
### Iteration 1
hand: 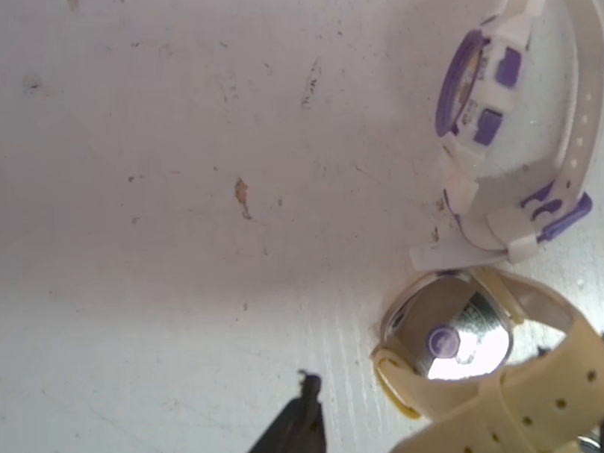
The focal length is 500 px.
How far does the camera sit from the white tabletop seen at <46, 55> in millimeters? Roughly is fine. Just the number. 159
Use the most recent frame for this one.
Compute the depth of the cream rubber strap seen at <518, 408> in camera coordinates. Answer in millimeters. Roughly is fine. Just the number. 86
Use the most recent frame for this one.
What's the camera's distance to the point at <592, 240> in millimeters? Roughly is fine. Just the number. 128

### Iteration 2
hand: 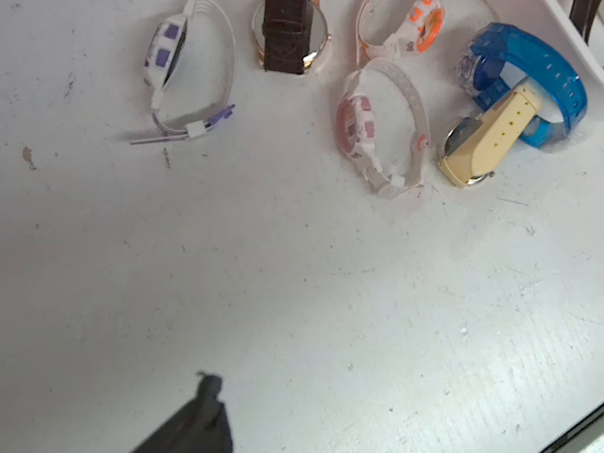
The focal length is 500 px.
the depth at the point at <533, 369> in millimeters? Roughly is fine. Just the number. 269
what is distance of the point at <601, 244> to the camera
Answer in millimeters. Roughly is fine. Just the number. 275

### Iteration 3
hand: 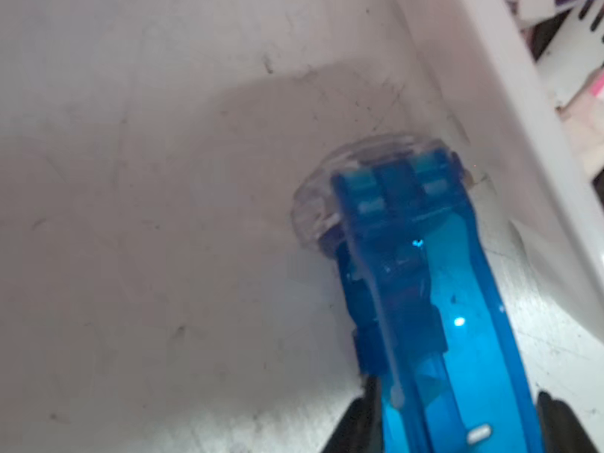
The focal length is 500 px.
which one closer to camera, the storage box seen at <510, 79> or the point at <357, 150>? storage box seen at <510, 79>

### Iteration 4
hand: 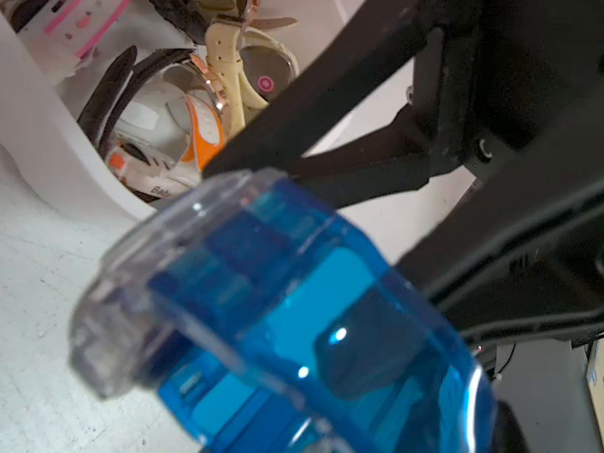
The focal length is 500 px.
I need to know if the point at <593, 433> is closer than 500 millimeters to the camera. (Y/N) N.
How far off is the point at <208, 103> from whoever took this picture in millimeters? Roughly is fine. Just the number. 252
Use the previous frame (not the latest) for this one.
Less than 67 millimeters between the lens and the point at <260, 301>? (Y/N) N.
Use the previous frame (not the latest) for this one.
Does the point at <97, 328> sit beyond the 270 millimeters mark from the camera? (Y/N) N.
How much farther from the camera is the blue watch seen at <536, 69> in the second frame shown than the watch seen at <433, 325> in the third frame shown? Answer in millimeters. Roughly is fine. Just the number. 143
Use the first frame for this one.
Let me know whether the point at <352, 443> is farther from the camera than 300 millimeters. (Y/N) N.
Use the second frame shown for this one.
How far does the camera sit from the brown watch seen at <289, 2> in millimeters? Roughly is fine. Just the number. 232
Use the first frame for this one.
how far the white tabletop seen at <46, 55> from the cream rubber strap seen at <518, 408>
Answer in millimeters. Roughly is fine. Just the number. 148
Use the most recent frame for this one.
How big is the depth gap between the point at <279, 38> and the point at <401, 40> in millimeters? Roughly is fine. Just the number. 203
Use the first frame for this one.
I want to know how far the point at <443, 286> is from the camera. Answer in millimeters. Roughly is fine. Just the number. 138
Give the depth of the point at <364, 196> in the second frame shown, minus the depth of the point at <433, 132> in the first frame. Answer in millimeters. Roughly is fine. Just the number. 143
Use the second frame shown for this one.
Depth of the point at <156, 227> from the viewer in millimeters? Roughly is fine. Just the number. 273
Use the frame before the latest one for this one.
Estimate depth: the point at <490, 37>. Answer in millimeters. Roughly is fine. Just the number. 69
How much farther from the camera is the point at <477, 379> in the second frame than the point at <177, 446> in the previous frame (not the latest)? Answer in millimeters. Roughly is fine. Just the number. 131
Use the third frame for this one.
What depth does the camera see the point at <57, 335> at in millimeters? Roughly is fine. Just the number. 132
